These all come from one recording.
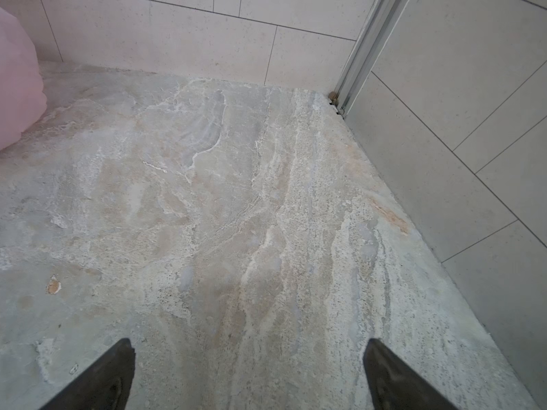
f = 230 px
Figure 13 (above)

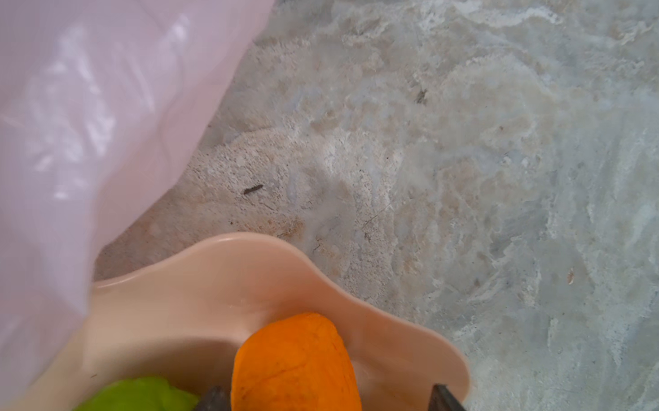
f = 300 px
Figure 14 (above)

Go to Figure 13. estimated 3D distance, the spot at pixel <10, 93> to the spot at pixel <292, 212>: 28 centimetres
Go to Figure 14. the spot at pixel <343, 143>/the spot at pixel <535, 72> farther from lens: the spot at pixel <535, 72>
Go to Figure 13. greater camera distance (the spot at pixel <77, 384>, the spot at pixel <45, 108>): the spot at pixel <45, 108>
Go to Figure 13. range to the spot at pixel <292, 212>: 24 centimetres
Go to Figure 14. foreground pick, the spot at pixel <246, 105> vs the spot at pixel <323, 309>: the spot at pixel <323, 309>
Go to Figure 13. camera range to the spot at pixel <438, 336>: 20 centimetres
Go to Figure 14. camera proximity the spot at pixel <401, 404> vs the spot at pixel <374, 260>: the spot at pixel <401, 404>
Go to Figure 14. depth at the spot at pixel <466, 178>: 21 centimetres
